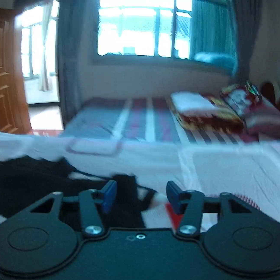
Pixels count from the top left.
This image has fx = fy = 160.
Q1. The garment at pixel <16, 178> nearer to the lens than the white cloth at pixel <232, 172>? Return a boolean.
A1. True

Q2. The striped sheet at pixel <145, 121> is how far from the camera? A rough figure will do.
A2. Somewhere near 1.18 m.

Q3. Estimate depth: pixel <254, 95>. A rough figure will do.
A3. Depth: 1.07 m.

